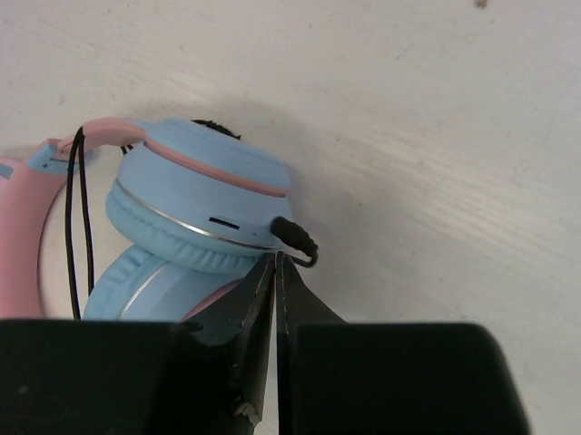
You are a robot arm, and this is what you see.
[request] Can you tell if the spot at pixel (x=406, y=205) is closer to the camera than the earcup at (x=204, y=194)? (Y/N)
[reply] N
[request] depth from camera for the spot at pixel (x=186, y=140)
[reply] 14.1 cm
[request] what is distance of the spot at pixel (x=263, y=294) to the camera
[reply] 10.0 cm
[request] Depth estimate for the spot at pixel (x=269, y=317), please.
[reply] 8.3 cm
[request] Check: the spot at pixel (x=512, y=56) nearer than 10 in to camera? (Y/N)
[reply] Y
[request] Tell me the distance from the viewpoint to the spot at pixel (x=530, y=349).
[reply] 17.6 cm
